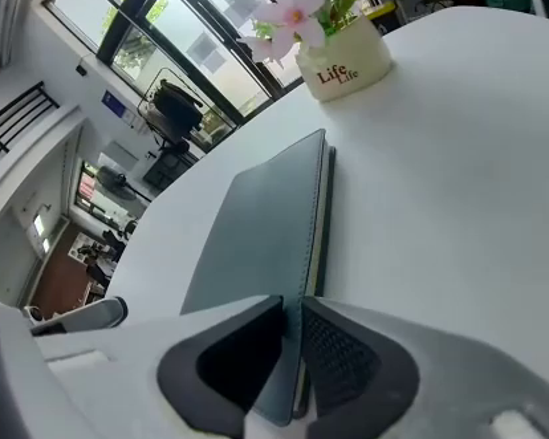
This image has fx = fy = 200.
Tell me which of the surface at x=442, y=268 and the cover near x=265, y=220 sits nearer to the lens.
The surface at x=442, y=268 sits closer.
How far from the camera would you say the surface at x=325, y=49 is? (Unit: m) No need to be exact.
0.18 metres from the camera.
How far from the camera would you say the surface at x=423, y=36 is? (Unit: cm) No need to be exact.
It's roughly 18 centimetres from the lens.
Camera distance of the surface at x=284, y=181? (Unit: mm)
168 millimetres from the camera.
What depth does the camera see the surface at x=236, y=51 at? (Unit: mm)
2162 millimetres, roughly.
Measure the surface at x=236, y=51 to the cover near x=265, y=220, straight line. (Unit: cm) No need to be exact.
Estimated: 305 centimetres.
